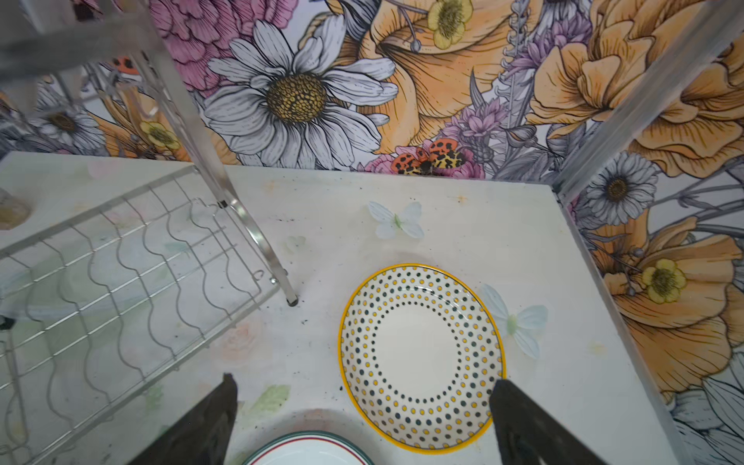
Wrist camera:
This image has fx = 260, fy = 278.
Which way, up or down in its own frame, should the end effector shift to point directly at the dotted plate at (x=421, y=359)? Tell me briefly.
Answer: You'd move down.
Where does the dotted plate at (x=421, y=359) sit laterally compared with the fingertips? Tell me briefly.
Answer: For the dotted plate at (x=421, y=359): 72 mm right.
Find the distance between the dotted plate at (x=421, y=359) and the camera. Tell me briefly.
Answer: Roughly 344 mm from the viewpoint.
